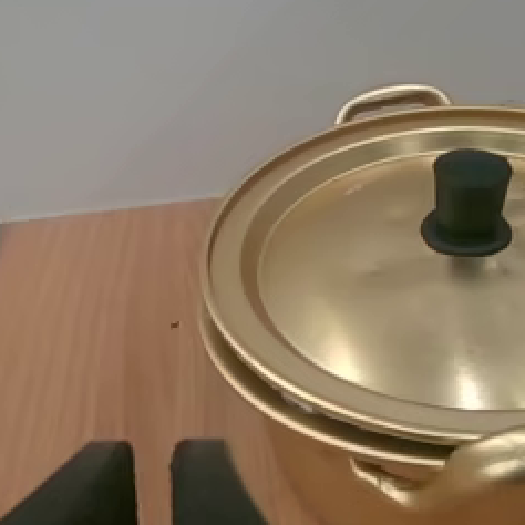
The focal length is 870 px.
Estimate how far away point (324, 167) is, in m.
0.321
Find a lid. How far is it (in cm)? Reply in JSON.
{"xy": [441, 273], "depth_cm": 25.7}
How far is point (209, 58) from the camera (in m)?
0.445
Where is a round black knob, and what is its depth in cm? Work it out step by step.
Position in the image: (466, 227)
Edges: (466, 149), (466, 255)
Size in the image = 255 - 149 = 106 px
Actual size ≈ 3.2 cm
Depth = focal length × actual size / size in the image = 870 × 3.2 / 106 = 26.3 cm
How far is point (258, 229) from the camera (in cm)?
29.8
